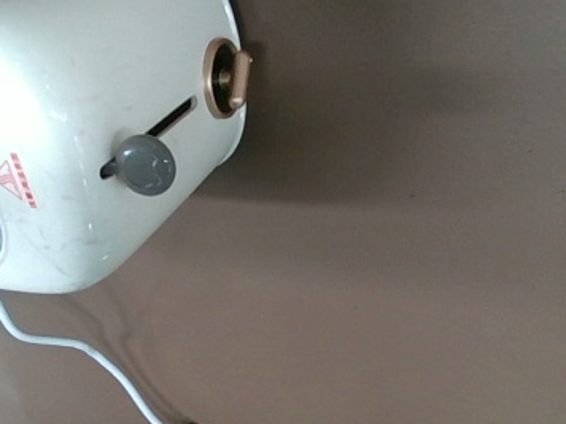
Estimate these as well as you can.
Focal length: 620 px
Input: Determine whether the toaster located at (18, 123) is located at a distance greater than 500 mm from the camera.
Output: nope
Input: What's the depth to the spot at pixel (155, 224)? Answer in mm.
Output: Looks like 285 mm.
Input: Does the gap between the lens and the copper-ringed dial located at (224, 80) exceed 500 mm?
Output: nope
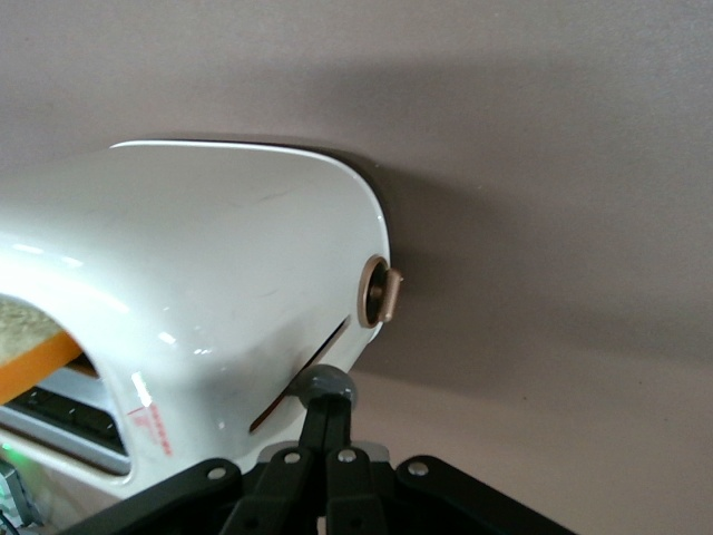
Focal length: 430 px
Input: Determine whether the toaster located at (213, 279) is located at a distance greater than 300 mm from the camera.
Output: nope
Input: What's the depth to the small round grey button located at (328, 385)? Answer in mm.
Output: Looks like 158 mm.
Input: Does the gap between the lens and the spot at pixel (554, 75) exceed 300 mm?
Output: nope
